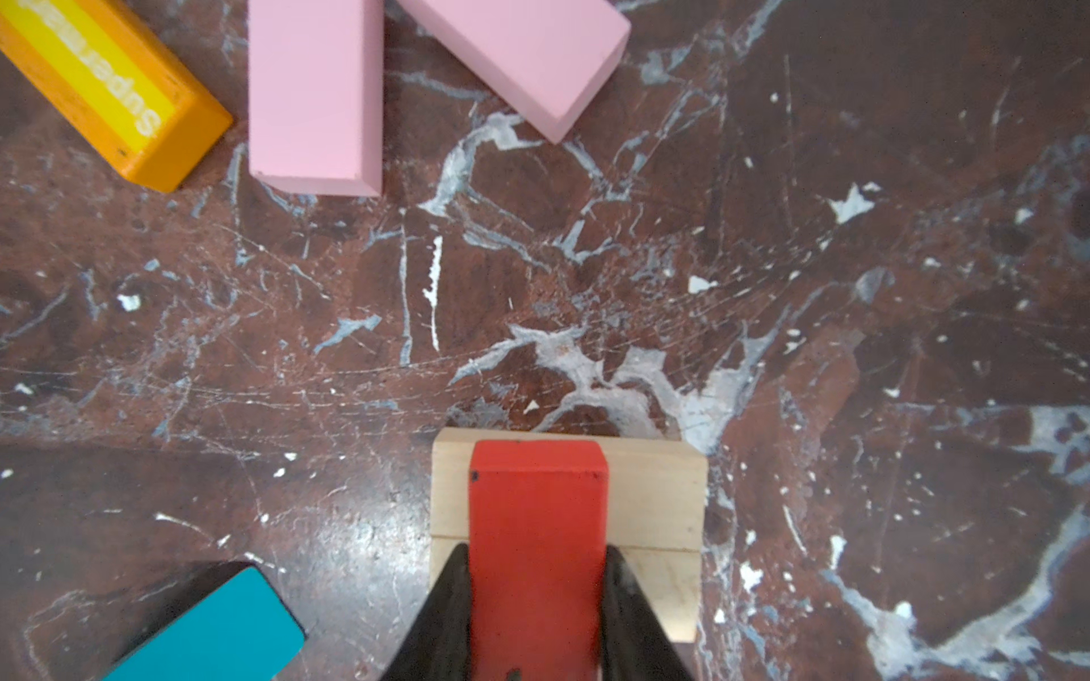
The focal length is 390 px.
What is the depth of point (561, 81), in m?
0.10
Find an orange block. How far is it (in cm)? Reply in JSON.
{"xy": [85, 50], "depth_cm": 9.8}
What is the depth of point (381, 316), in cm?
11.7
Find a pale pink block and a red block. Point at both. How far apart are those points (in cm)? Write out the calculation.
Pale pink block: pixel (315, 43), depth ≈ 9.7 cm
Red block: pixel (539, 486), depth ≈ 8.1 cm
Gap across the image ≈ 11.4 cm
Depth gap = 9.7 − 8.1 = 1.6 cm
Total distance = √(gap across the image² + depth gap²) = √(11.4² + 1.6²) = 11.5 cm
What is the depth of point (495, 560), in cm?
8.4
